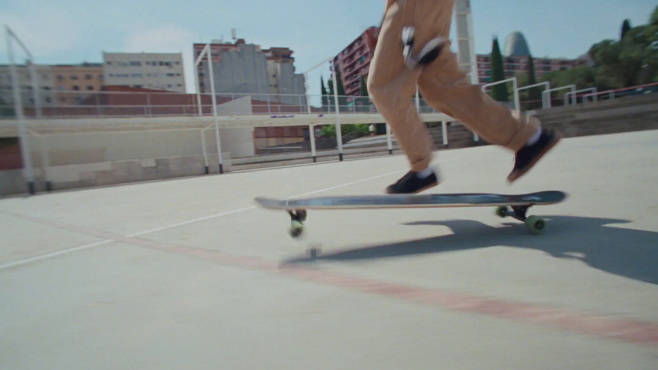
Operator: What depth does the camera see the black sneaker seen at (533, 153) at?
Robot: 118.2 centimeters.
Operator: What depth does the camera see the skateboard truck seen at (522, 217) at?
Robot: 123.1 centimeters.
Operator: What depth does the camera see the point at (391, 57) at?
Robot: 117.5 centimeters.
